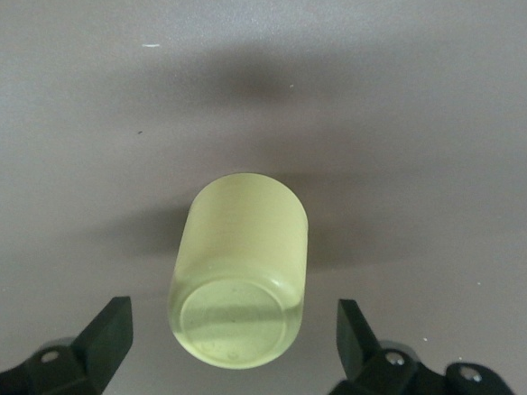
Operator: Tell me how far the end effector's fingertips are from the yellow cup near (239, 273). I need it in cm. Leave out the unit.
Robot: 4.0
